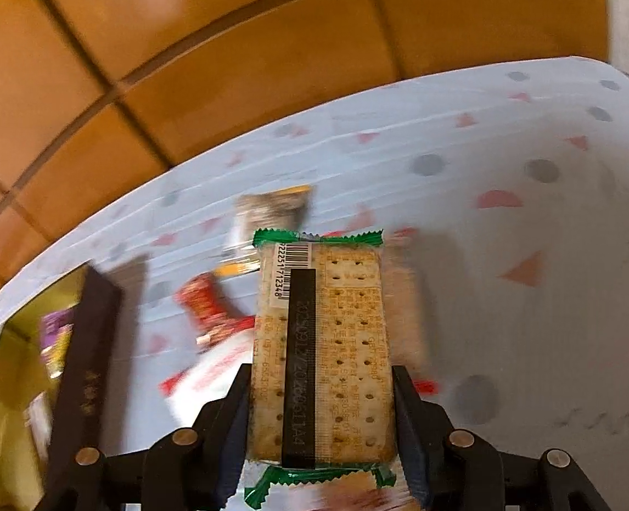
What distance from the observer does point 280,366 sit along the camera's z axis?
10.5cm

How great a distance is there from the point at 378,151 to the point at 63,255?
548 mm

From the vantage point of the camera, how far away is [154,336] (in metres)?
0.275

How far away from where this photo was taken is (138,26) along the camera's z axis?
0.333m

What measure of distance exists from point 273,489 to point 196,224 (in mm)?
281

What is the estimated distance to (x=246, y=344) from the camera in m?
0.215

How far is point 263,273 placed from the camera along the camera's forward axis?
0.128 m

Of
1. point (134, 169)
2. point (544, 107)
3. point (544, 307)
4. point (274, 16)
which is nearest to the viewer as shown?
point (544, 307)

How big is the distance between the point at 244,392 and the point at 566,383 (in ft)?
0.555

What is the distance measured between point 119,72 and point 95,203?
0.277 metres

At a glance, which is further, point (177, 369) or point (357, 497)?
point (177, 369)

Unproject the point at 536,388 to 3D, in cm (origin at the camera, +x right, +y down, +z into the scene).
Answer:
(12.2, 7.0, 14.5)

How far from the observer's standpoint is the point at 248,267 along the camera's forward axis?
0.277 metres

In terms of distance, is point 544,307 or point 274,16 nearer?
point 544,307

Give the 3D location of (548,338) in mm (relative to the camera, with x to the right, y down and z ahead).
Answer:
(137, 46, 159)

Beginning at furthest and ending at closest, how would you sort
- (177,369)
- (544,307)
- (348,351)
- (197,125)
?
(197,125) → (177,369) → (544,307) → (348,351)

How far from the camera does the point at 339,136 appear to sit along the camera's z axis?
361 mm

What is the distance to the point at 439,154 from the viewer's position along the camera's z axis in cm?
28.9

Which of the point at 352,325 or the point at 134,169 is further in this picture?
the point at 134,169

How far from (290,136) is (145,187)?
0.258 metres

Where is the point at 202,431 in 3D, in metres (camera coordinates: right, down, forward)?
(-0.029, 0.045, 0.075)

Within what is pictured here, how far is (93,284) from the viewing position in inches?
11.00

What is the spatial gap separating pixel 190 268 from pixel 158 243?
85 millimetres
